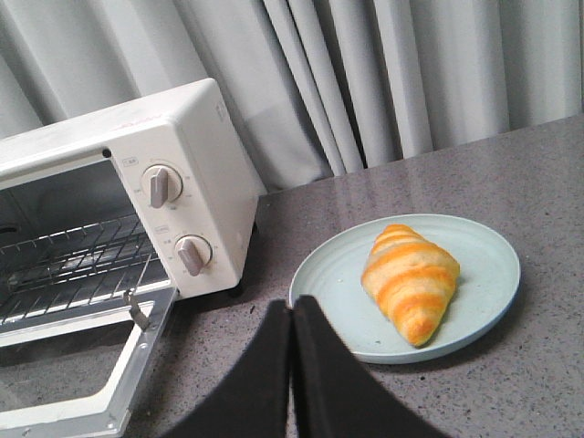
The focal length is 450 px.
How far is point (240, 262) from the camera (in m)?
0.461
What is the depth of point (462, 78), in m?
0.639
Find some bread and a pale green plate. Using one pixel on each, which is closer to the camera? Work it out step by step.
Bread: pixel (411, 274), depth: about 36.1 cm
Pale green plate: pixel (329, 274), depth: about 45.2 cm
Comparison: 36.1 < 45.2
Closer to the camera: bread
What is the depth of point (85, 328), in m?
0.447
